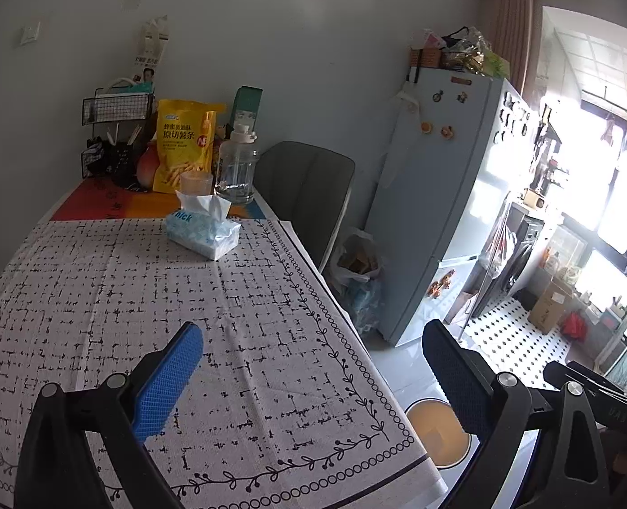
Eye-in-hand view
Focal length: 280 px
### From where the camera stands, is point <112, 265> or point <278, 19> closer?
point <112, 265>

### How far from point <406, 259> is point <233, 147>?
95.1 centimetres

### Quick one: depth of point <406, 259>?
129.2 centimetres

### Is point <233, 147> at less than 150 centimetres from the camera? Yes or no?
yes

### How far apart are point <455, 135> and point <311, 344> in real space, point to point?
105.3 centimetres

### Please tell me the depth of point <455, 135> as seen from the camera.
98.0 centimetres

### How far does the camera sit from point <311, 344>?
39.5 centimetres

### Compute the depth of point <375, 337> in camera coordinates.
146.7 centimetres

